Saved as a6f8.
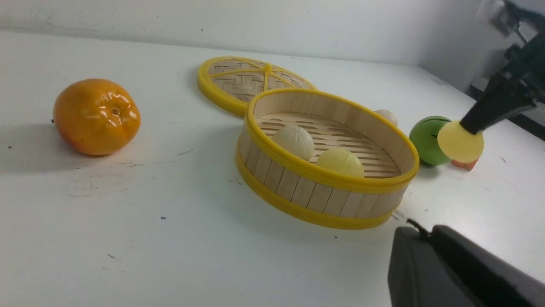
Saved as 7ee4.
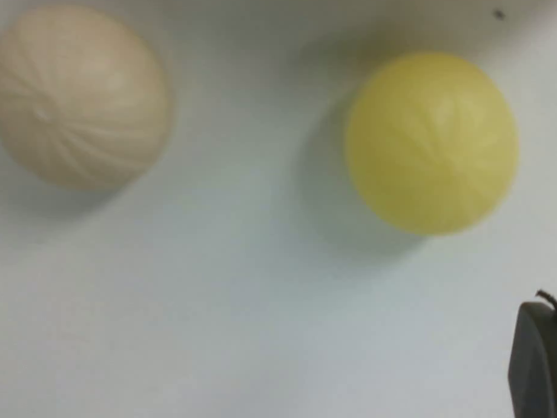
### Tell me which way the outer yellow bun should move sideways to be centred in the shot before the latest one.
left

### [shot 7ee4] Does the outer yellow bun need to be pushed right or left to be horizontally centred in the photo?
left

